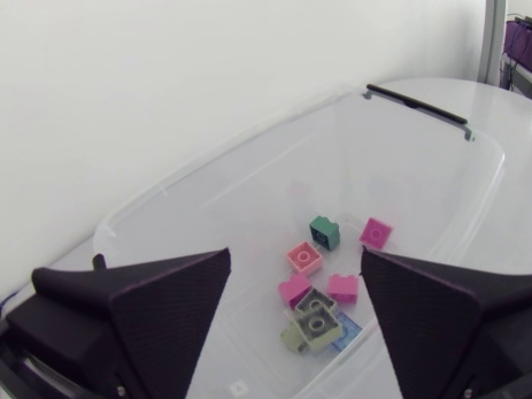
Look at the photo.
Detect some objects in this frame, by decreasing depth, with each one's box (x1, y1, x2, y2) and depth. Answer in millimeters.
dark green toy brick: [310, 216, 340, 251]; 301 mm
pink toy brick: [360, 217, 393, 250]; 299 mm
pink toy brick: [287, 241, 323, 276]; 297 mm
olive green toy brick: [295, 289, 337, 314]; 255 mm
pink toy brick: [278, 274, 311, 309]; 255 mm
pink toy brick: [327, 275, 358, 304]; 250 mm
blue toy brick: [332, 312, 362, 352]; 240 mm
olive green toy brick: [280, 323, 308, 354]; 235 mm
olive green toy brick: [294, 307, 344, 351]; 232 mm

